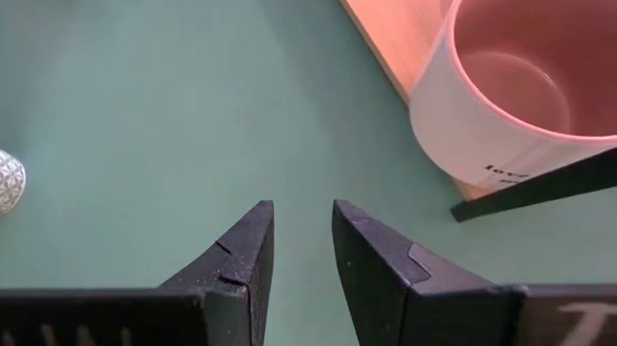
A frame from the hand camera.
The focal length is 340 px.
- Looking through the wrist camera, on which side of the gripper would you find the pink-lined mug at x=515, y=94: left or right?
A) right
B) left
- A
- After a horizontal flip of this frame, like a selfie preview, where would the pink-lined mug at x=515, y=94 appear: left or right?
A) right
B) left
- B
